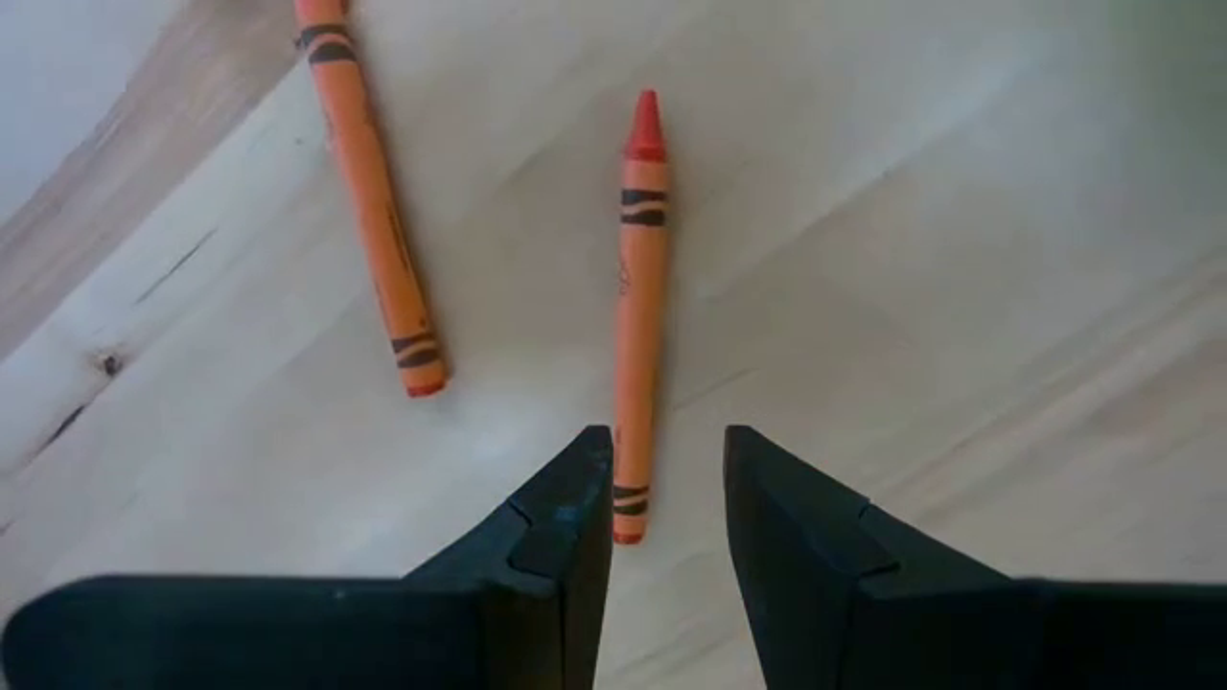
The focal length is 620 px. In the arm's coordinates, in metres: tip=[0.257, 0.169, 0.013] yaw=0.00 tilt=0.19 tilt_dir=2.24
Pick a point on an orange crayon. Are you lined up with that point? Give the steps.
Orange crayon: pixel (643, 309)
Going straight down, the gripper lands at: (678, 419)
Error right in the image ≈ -0.007 m
Error up in the image ≈ 0.024 m
Image right, in the arm's axes = (cos(yaw), sin(yaw)) = (cos(0.00), sin(0.00)) = (1.000, 0.000)
Image up, in the arm's axes = (-sin(yaw), cos(yaw)) = (0.000, 1.000)
Move = error right × image right + error up × image up = -0.007 × (1.000, 0.000) + 0.024 × (0.000, 1.000) = (-0.007, 0.024) m
Goal = tip + move = (0.257, 0.169) + (-0.007, 0.024) = (0.250, 0.193) m
Length of the move = √((-0.007)² + 0.024²) = 0.025 m
Lined up (within 0.02 m)? 0.025 ≥ 0.02, so no
